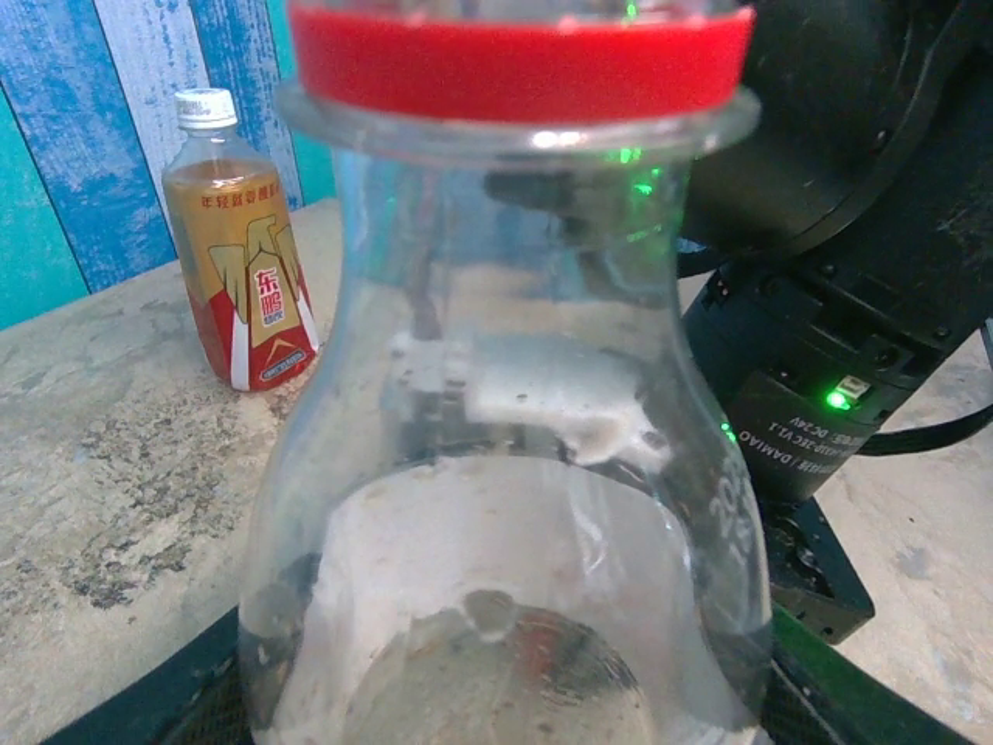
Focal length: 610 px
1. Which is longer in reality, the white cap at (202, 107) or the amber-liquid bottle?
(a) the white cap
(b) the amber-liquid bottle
(b) the amber-liquid bottle
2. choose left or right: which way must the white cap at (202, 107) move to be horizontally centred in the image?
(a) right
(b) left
(a) right
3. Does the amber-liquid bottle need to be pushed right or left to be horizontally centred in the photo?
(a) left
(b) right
(b) right
